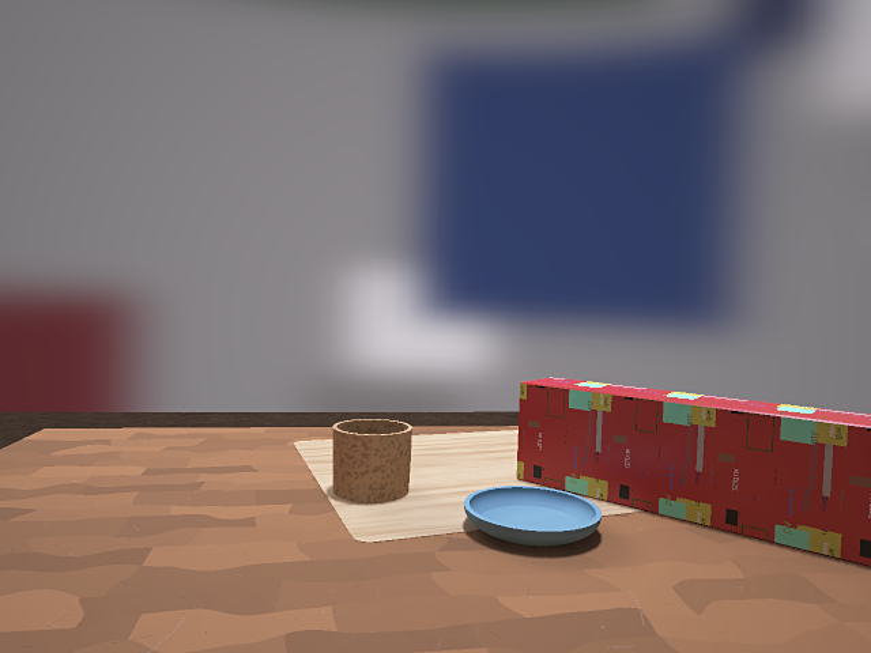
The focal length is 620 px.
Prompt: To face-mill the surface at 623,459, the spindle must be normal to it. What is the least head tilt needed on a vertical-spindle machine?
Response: 90 deg

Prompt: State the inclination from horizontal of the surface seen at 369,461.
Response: 89 deg

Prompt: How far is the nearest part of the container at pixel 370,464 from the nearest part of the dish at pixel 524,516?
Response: 0.046 metres

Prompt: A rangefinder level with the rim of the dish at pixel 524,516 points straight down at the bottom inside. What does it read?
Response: 0.009 metres

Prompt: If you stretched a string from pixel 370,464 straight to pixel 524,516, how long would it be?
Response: 0.091 metres

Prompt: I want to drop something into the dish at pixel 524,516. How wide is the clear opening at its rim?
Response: 0.065 metres

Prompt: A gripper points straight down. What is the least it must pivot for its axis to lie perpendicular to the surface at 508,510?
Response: 2 deg

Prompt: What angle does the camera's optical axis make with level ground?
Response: 2 deg

